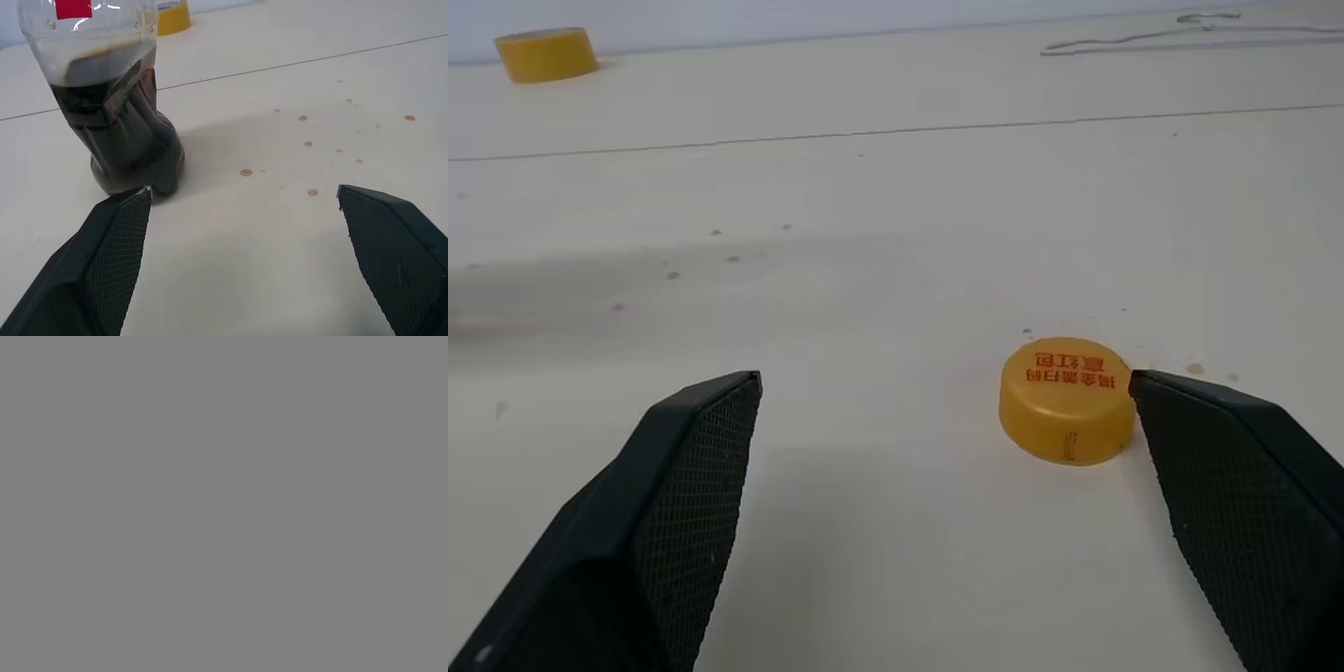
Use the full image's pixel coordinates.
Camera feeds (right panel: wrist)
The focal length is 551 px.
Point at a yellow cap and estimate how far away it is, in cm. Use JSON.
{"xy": [1066, 398], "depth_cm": 12.3}
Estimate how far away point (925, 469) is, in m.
0.12
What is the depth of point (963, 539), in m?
0.11
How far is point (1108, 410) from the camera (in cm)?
12.0
